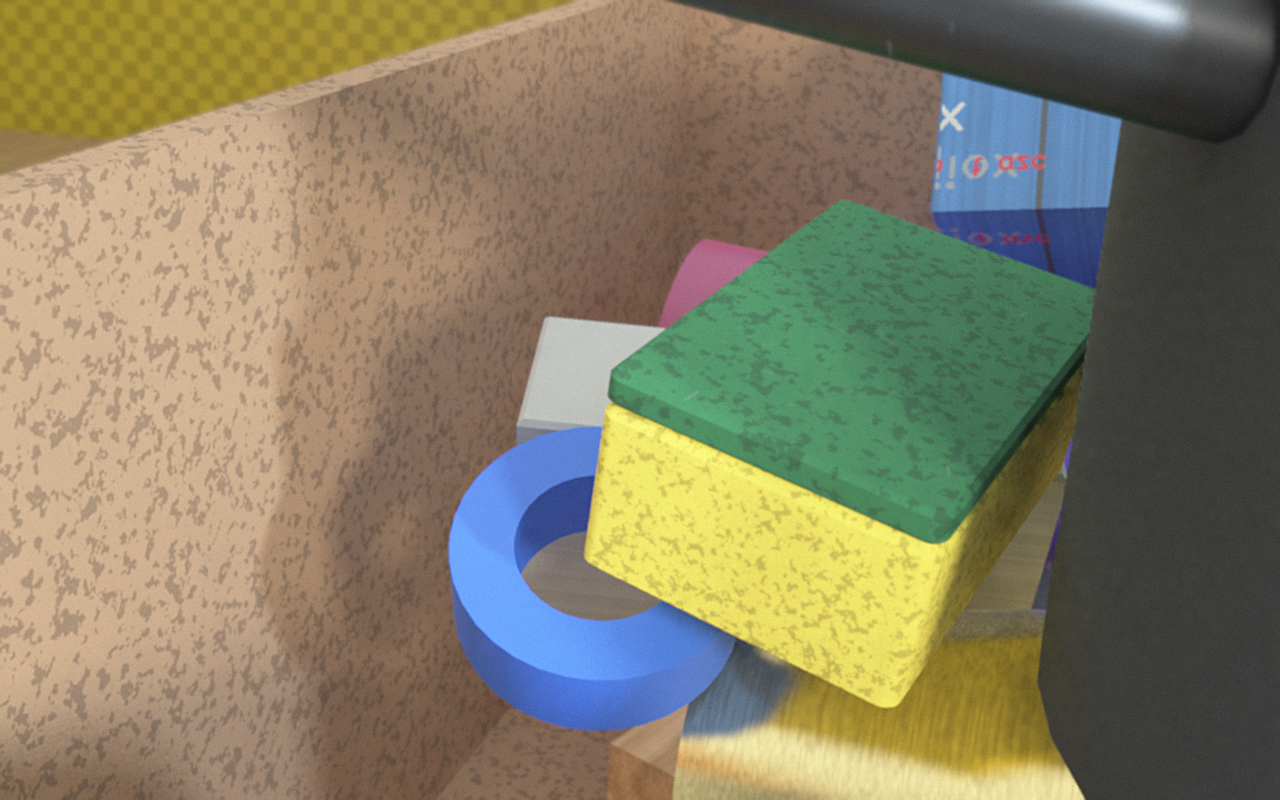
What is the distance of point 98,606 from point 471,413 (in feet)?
0.520

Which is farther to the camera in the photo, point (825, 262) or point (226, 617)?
point (226, 617)

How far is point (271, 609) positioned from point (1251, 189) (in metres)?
0.236

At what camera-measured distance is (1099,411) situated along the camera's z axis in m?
0.212

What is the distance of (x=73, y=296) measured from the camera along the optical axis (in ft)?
0.845

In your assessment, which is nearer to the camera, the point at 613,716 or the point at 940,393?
the point at 940,393

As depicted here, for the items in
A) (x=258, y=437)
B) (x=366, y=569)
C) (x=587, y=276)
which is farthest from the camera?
(x=587, y=276)

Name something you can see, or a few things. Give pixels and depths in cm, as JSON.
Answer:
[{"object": "sponge", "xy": [841, 443], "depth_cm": 22.8}]

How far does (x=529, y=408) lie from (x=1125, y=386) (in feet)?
0.453

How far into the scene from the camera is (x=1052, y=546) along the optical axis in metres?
0.435

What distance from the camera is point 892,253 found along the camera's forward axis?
28.5cm

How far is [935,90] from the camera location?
533 mm

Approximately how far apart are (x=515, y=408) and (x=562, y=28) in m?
0.111

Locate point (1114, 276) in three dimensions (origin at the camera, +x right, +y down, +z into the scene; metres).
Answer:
(0.065, -0.017, 0.210)

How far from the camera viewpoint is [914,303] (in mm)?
270

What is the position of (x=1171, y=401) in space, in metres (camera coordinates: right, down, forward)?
(0.065, 0.000, 0.188)

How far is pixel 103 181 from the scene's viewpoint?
26.0 cm

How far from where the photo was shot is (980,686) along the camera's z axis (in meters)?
0.268
